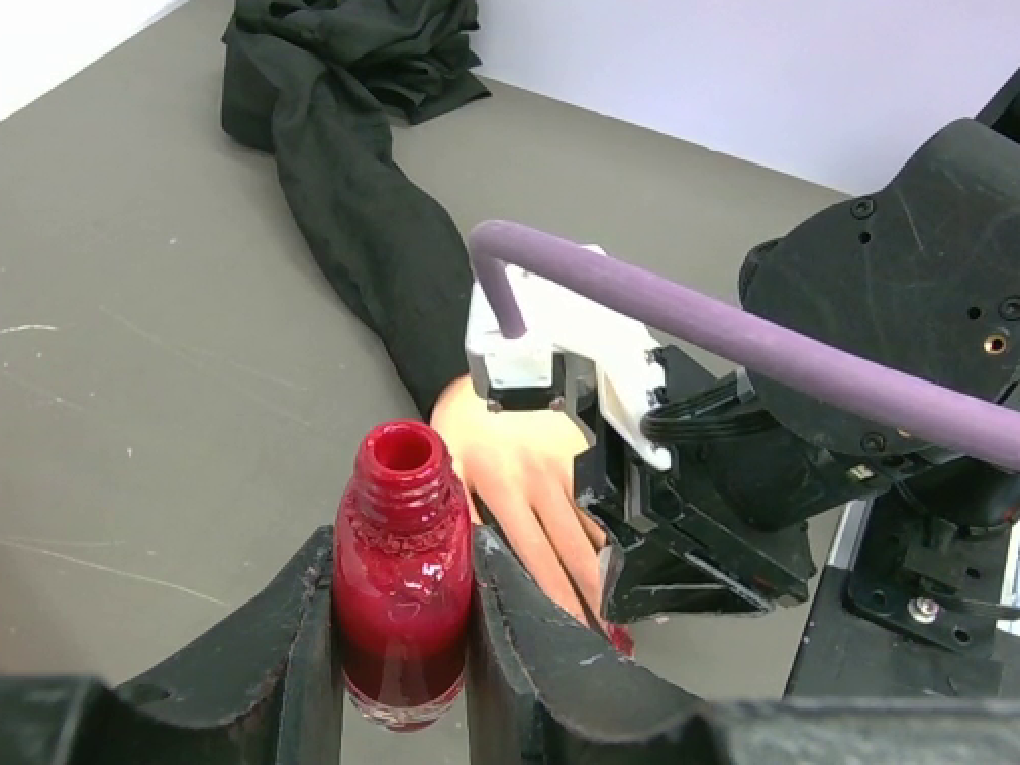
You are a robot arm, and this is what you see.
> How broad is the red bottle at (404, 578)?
Around 0.019 metres across.
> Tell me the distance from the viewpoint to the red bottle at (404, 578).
The camera is 0.102 metres from the red bottle at (404, 578).
